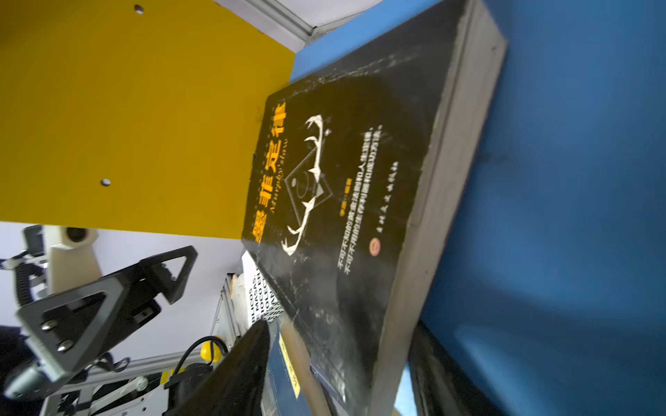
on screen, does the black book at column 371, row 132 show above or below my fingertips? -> In the frame, the black book at column 371, row 132 is above the fingertips.
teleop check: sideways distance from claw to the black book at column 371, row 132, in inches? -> 0.6 inches to the right, roughly.
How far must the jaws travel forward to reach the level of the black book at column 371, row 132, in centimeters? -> Still 3.3 centimeters.
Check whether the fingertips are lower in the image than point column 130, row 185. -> Yes.
